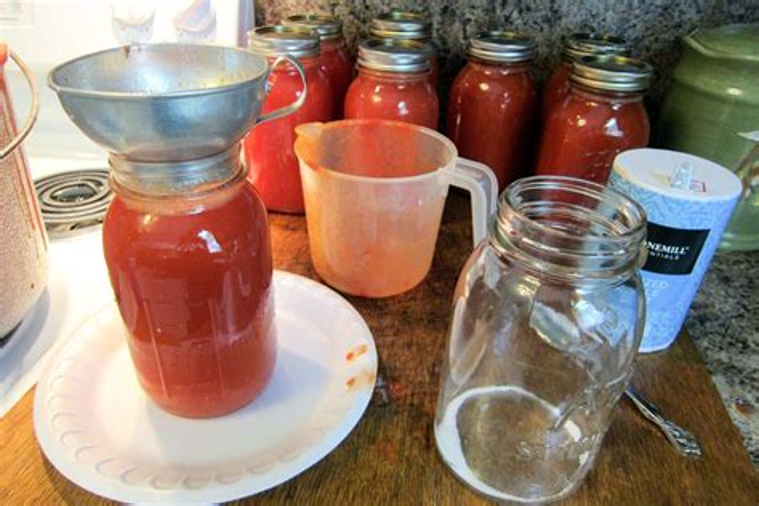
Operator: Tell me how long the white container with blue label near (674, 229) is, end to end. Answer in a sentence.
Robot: Based on the photo, the length of the white container with blue label near (674, 229) is estimated at 0.121 metres.
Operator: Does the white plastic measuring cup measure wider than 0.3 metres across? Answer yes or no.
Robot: no
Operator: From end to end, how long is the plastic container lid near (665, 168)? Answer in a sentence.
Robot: From one end to the other, the plastic container lid near (665, 168) is roughly 0.083 metres.
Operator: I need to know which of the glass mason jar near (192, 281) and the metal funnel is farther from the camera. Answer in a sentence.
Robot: For the glass mason jar near (192, 281) versus the metal funnel, the deeper object is the glass mason jar.
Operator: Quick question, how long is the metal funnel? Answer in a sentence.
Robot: The overall length of the metal funnel works out to 0.118 metres.
